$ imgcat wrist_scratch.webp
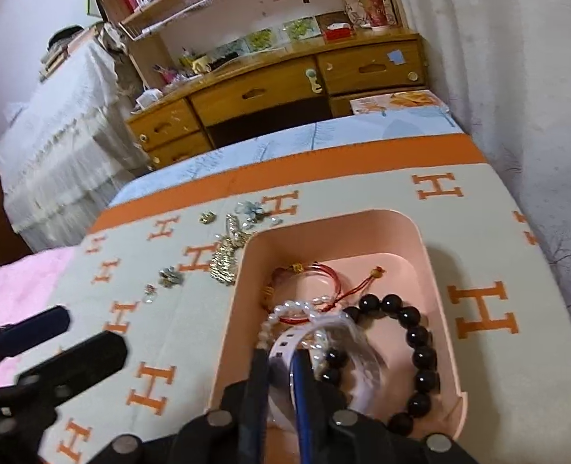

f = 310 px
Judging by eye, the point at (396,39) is 78.1 cm from the camera.
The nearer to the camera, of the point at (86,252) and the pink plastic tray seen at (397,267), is the pink plastic tray seen at (397,267).
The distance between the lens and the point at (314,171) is 37.8 cm.
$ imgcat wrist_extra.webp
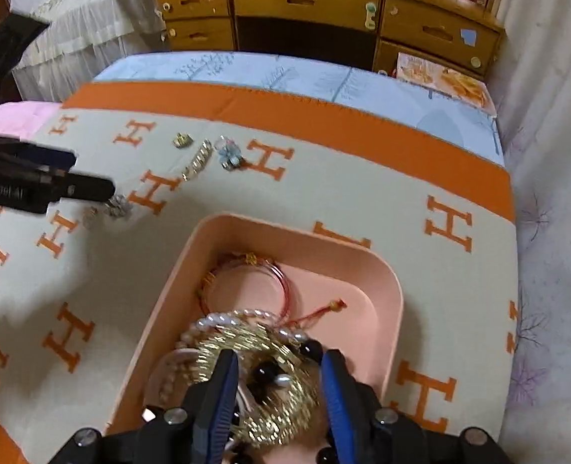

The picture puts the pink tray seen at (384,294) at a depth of 17.5 cm.
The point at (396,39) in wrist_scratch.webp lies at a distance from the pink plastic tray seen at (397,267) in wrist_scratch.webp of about 88.8 cm.
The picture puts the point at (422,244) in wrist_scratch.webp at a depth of 17.7 cm.
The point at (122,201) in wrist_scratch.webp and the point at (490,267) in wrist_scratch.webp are 61.7 cm apart.
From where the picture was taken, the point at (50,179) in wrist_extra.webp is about 13.3 cm away.
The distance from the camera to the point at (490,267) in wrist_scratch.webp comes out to 19.7 cm.
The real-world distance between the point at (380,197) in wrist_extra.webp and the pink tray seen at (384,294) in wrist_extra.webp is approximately 10.3 cm.
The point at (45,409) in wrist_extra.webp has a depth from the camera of 15.2 cm.
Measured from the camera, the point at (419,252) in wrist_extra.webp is 22.1 cm away.
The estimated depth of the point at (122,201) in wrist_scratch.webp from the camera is 56.2 cm.
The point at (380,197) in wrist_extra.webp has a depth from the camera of 25.1 cm.
